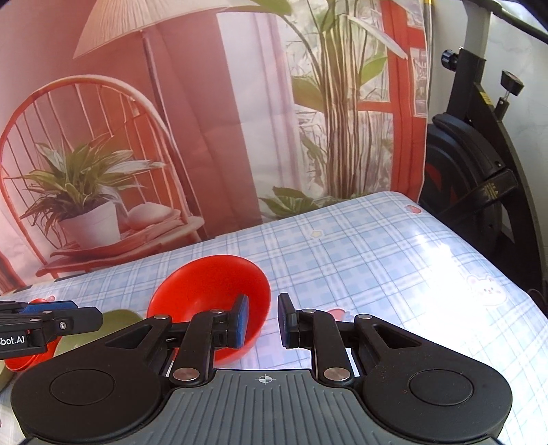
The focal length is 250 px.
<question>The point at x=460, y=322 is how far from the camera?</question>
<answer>about 192 mm</answer>
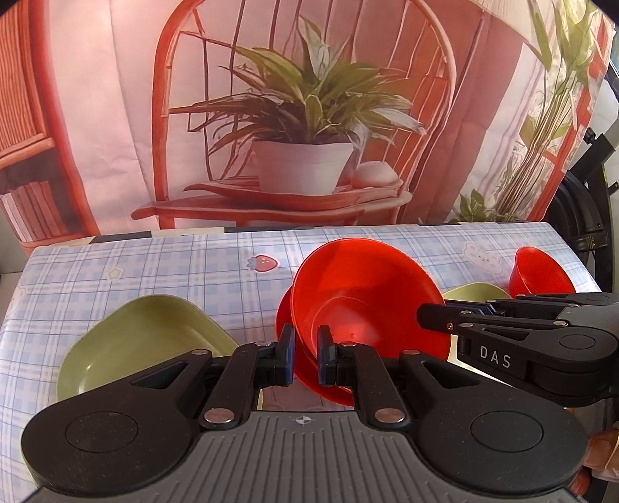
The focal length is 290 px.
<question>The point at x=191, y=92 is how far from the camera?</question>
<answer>about 280 mm</answer>
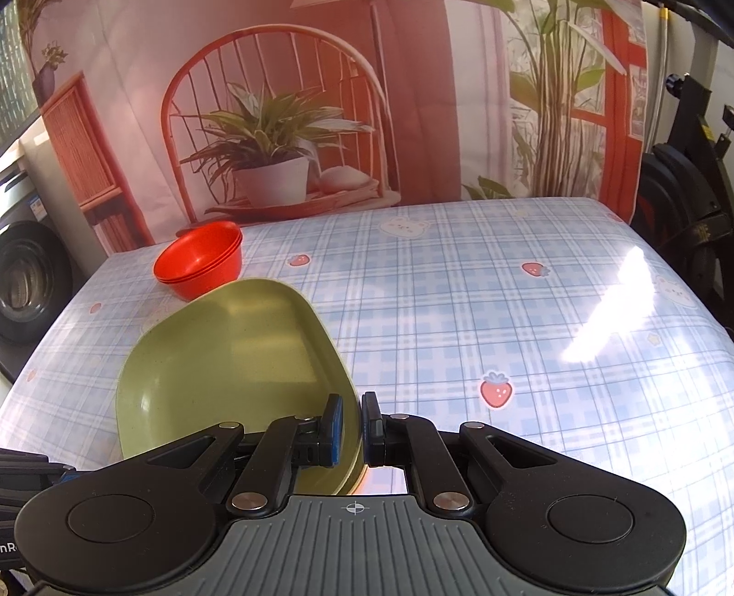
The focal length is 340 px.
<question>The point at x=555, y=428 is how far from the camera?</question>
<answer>about 207 mm</answer>
